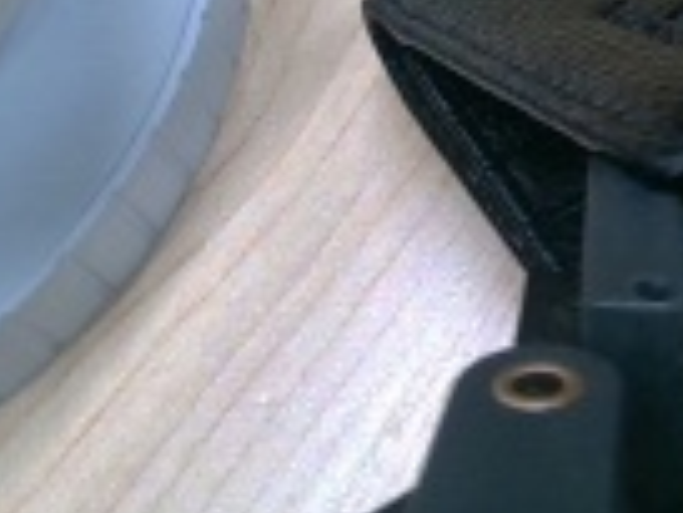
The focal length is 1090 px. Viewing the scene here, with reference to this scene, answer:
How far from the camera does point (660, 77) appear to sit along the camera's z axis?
0.334 ft

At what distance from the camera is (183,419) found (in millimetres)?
162

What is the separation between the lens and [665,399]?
76 millimetres

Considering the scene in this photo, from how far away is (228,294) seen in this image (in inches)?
6.59

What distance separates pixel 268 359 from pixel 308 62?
4.8 centimetres

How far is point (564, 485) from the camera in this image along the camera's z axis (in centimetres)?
6.4

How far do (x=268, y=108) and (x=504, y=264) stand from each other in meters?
0.046

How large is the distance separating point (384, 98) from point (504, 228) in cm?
4.0

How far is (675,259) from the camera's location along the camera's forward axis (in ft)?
0.265

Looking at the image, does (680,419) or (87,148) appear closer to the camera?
(680,419)

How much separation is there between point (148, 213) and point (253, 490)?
0.042 meters

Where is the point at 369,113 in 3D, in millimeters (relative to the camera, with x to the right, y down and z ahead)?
(5, -22, 174)

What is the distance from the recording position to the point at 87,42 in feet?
0.562

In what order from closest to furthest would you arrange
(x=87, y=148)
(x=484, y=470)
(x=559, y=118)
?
(x=484, y=470), (x=559, y=118), (x=87, y=148)

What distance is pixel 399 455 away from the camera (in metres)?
0.154

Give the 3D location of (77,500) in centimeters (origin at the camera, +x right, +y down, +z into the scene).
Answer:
(-3.3, 3.2, 16.1)

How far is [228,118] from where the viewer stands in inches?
6.99

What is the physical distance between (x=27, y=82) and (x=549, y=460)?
12.5cm

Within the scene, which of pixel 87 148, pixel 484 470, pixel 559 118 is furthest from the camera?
pixel 87 148

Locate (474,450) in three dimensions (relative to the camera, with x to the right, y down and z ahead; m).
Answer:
(0.008, 0.012, 0.069)

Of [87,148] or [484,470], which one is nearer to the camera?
[484,470]
